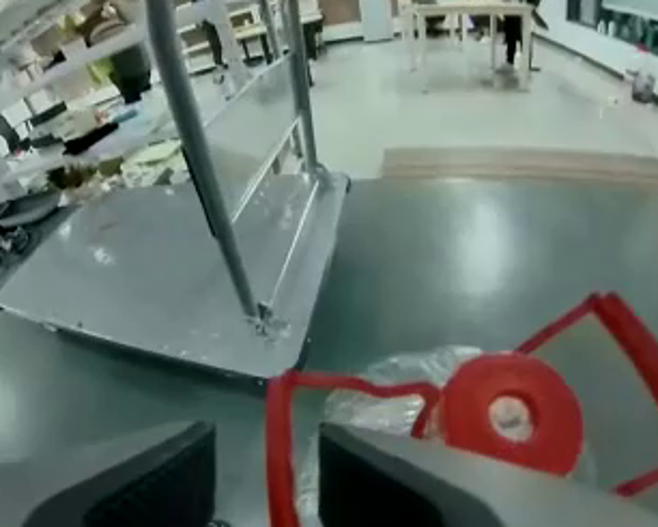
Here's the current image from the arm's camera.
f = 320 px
camera depth of the surface at x=89, y=422 = 0.63 metres
the surface at x=46, y=373 camera range = 0.74 metres
depth at the surface at x=325, y=136 = 2.35 metres
the surface at x=364, y=22 z-depth = 4.68 metres
sensor-to-surface at x=476, y=35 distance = 3.94 metres
